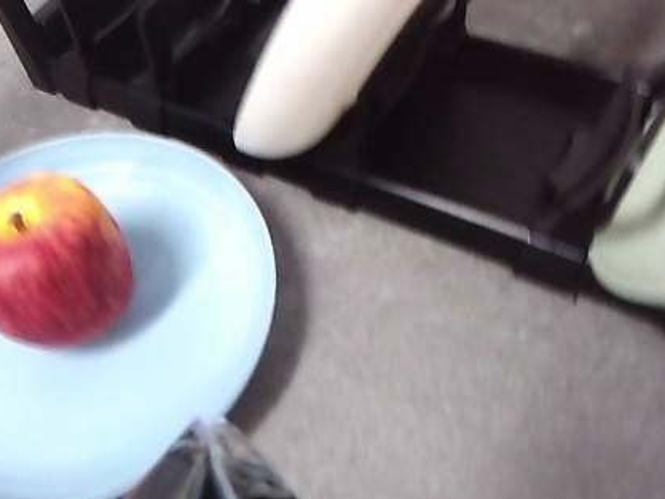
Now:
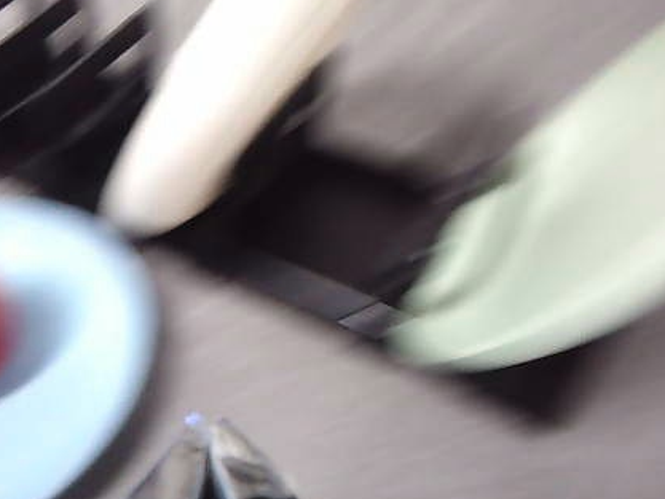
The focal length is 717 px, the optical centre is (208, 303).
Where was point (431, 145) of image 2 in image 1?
[607, 29]
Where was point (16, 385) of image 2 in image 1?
[138, 329]
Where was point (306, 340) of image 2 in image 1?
[465, 271]
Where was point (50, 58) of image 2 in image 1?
out of view
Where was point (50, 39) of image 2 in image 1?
out of view
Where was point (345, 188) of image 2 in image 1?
[507, 88]
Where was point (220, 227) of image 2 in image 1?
[363, 143]
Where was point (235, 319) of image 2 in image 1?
[379, 249]
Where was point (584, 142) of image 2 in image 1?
out of view
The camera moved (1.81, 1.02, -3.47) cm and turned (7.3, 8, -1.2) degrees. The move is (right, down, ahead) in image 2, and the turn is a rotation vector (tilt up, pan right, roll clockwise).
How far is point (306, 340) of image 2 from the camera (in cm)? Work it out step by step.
Match in image 1: (465, 271)
Lens distortion: small
Without the rotation = (465, 271) rotated by (-7.3, -8, 1.2) degrees = (357, 366)
Shift in x = 357 − 306 = 51 px
Pixels from centre = 357 − 208 = 149 px
Depth = (focal length × move right − pixels from centre × move ahead) ÷ shift = (717 × 1.81 − 149 × (-3.47)) ÷ 51 = (1297.77 − (-517.03)) ÷ 51 = 1814.8 ÷ 51 = 35.6 cm
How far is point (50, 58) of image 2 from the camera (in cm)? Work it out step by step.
Match in image 1: out of view, so can't triangulate
Depth ≈ 45.1 cm
